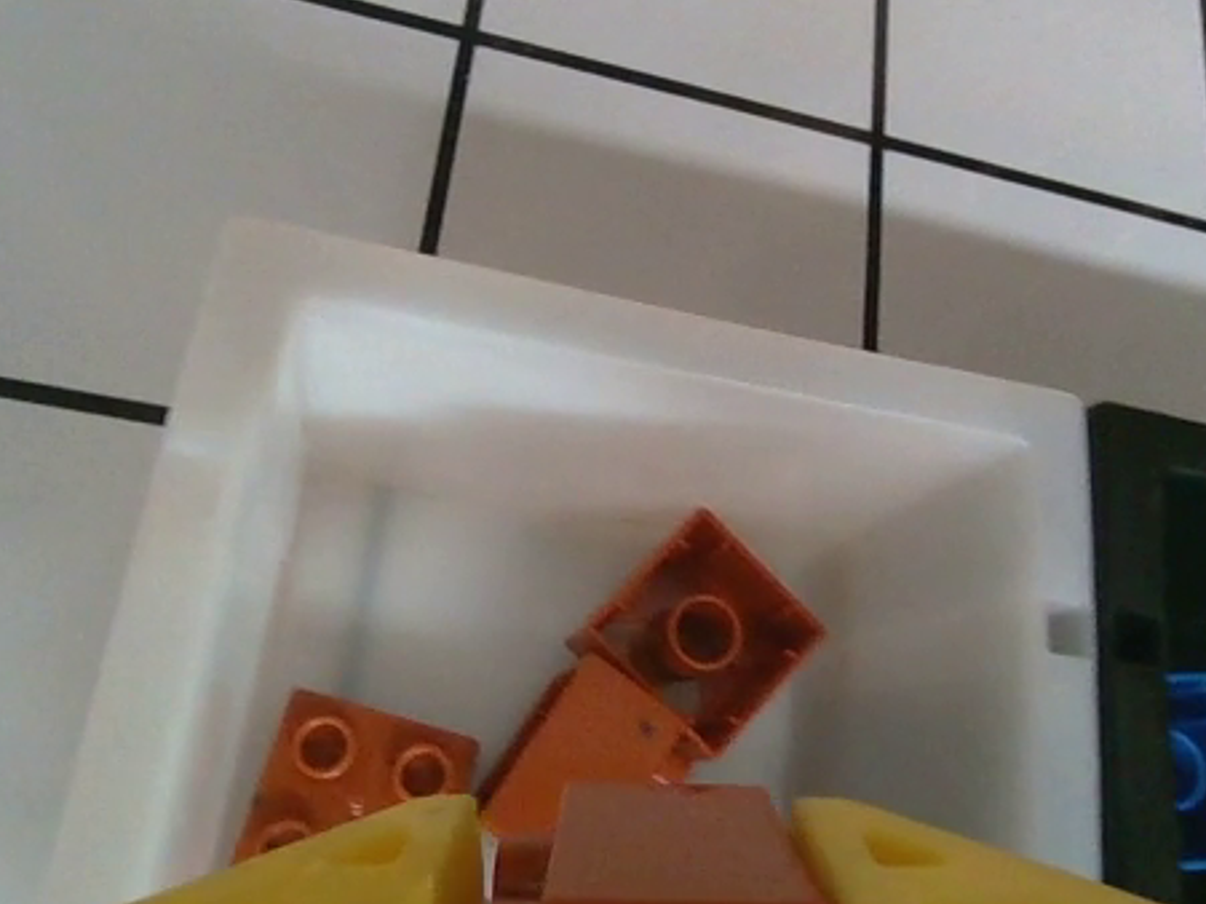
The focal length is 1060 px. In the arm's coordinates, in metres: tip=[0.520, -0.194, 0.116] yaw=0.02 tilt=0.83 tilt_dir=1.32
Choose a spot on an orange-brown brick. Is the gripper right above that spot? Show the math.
Orange-brown brick: at (675, 899)
Where the gripper would land: (631, 848)
Offset right in the picture ≈ -0.004 m
Offset up in the picture ≈ -0.003 m
Picture right, in the arm's axes = (cos(yaw), sin(yaw)) = (cos(0.02), sin(0.02)) = (1.000, 0.020)
Picture up, in the arm's axes = (-sin(yaw), cos(yaw)) = (-0.020, 1.000)
Move = offset right × picture right + offset up × picture up = -0.004 × (1.000, 0.020) + (-0.003) × (-0.020, 1.000) = (-0.004, -0.003) m
New position = tip + move = (0.520, -0.194) + (-0.004, -0.003) = (0.516, -0.197) m
Distance to move = √((-0.004)² + (-0.003)²) = 0.005 m
Lined up (within 0.02 m)? 0.005 < 0.02, so yes
